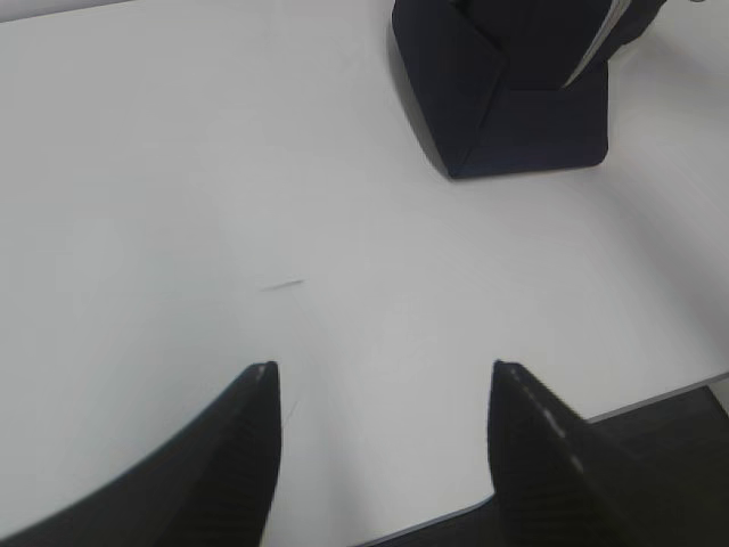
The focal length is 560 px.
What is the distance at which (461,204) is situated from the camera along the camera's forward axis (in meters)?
0.459

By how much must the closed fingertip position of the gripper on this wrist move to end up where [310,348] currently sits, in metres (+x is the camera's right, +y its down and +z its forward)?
(-0.040, 0.029, 0.266)

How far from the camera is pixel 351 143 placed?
0.502 m

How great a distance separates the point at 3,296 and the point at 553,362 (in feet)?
1.285

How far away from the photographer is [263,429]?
0.104m

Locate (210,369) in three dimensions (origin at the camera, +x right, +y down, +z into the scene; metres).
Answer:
(-0.104, 0.077, 0.378)

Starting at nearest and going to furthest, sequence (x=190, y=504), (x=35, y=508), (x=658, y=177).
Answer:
(x=190, y=504)
(x=35, y=508)
(x=658, y=177)

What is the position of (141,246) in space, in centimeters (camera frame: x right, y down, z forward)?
(-17.3, -0.6, 43.6)

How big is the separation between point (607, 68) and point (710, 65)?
0.590 ft

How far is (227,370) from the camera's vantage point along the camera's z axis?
37.7 centimetres

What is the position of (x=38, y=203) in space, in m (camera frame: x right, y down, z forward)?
(-0.266, -0.042, 0.461)

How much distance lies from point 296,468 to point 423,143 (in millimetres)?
295

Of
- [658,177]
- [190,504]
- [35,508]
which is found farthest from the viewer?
[658,177]

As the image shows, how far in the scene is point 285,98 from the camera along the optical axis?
1.762 feet

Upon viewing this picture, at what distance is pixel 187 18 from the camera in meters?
0.611

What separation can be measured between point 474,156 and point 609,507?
1.320 feet

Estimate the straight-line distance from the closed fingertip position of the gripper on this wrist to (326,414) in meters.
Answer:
0.250

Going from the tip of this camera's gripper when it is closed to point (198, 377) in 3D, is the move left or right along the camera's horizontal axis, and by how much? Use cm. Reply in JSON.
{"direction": "left", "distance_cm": 11.3}

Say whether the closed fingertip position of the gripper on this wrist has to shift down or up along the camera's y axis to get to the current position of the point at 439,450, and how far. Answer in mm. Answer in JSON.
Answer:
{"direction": "down", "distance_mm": 85}

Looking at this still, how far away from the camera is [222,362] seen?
381mm

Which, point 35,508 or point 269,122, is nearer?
point 35,508

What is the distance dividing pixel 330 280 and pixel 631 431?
0.226 metres

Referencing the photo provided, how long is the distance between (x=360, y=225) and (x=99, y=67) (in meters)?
0.327

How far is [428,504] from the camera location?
32.9 centimetres

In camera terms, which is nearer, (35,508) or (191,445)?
(191,445)

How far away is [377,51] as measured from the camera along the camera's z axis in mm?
578

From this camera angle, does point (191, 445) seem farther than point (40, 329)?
No
